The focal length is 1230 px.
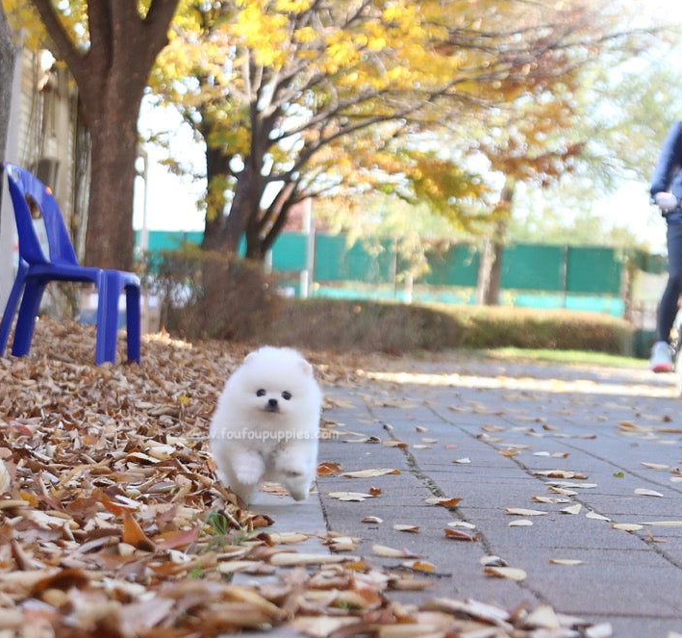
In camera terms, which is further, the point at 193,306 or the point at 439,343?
the point at 439,343

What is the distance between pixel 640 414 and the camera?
8.89 meters

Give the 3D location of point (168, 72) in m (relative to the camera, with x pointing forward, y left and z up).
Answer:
(18.49, 2.57, 3.66)

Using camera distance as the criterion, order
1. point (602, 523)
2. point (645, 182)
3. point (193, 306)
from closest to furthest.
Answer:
point (602, 523), point (193, 306), point (645, 182)

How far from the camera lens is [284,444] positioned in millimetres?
4022

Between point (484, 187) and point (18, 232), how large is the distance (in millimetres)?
12628

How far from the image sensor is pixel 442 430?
6.97 metres

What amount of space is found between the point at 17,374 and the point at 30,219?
1.40 metres

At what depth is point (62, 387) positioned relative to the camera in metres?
6.73

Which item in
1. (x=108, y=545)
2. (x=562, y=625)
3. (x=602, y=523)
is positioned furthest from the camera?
(x=602, y=523)

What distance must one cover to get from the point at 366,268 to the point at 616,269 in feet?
20.9

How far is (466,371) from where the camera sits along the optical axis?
1468 centimetres

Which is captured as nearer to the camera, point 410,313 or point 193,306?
point 193,306

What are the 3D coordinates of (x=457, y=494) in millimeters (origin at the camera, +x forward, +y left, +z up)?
(4486, -426, -641)

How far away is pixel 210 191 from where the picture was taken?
20034 mm

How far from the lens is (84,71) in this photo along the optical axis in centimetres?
1155

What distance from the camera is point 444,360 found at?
18366mm

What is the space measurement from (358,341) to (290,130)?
3397mm

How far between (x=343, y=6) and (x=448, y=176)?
4189 millimetres

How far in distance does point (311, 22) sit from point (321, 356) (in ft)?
15.8

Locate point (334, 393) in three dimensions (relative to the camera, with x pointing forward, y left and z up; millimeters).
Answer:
(9509, 52, -575)

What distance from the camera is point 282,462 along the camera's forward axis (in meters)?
3.94

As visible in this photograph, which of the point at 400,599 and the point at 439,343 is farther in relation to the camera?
the point at 439,343
